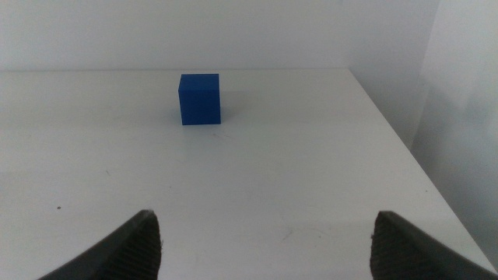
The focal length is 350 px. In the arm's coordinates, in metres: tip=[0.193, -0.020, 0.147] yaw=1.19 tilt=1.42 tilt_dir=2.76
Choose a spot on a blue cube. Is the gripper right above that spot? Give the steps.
Blue cube: at (199, 85)
Where the gripper would land: below the image
Gap right in the image ≈ -0.069 m
Gap up in the image ≈ 0.342 m
Image right, in the arm's axes = (cos(yaw), sin(yaw)) = (cos(1.19), sin(1.19)) = (0.372, 0.928)
Image up, in the arm's axes = (-sin(yaw), cos(yaw)) = (-0.928, 0.372)
Move = gap right · image right + gap up · image up = -0.069 · (0.372, 0.928) + 0.342 · (-0.928, 0.372) = (-0.343, 0.063) m
New position = tip + move = (0.193, -0.020) + (-0.343, 0.063) = (-0.150, 0.043) m
Distance to move = √((-0.343)² + 0.063²) = 0.349 m
Lined up (within 0.02 m)? 0.349 ≥ 0.02, so no
